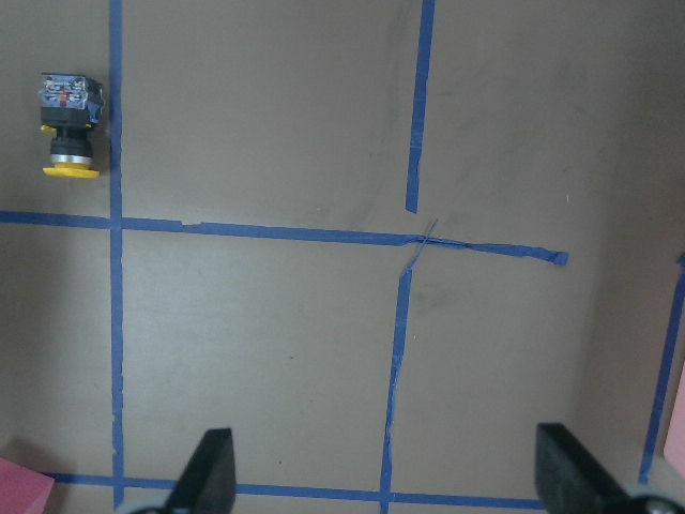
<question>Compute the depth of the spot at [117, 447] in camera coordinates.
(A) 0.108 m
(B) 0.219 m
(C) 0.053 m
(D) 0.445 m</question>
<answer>D</answer>
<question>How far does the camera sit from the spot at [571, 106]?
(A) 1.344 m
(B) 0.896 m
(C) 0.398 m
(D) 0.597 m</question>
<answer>C</answer>
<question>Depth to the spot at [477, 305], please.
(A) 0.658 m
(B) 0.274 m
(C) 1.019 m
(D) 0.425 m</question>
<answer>D</answer>
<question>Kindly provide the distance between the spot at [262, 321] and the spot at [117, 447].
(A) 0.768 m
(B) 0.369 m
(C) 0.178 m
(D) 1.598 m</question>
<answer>C</answer>
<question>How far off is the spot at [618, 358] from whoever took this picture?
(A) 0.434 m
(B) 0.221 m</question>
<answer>A</answer>
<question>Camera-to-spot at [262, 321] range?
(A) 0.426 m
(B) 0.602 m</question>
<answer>A</answer>
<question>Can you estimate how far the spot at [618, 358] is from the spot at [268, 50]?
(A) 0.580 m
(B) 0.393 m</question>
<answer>B</answer>
